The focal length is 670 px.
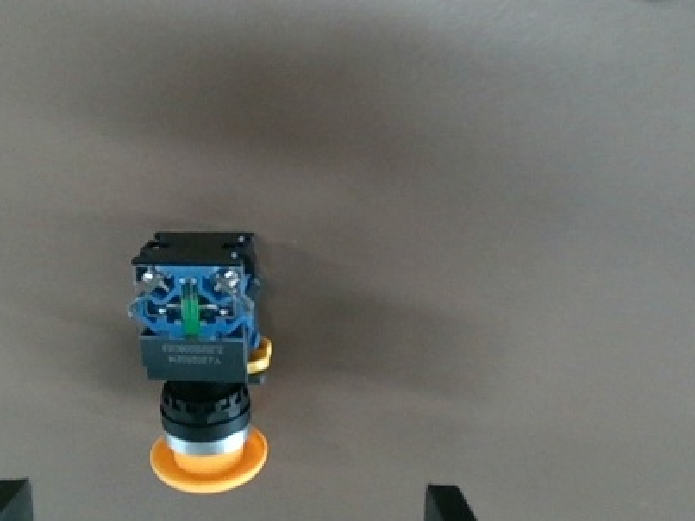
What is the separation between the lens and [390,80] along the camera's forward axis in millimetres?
196

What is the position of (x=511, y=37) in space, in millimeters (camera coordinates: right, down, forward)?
(45, -63, 192)

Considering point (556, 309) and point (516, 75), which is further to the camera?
point (556, 309)

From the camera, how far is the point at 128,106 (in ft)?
0.65

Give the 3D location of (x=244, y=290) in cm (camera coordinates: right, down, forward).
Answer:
(-3.1, 0.9, 19.5)

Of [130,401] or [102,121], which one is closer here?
[102,121]

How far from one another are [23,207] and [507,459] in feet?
0.62

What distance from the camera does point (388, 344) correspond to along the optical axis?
0.752 ft

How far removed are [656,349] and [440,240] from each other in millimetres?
82

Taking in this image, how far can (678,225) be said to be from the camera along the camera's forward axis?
215 mm

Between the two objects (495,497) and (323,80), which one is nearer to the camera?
(323,80)

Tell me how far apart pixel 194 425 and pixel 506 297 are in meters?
0.11

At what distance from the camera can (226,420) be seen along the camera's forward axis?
0.682 ft

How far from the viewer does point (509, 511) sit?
0.26 m

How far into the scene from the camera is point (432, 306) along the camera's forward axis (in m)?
0.22

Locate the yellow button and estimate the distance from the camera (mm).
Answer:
(197, 363), 199 mm

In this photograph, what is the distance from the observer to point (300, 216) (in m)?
0.21

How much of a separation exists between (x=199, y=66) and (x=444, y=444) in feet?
0.51
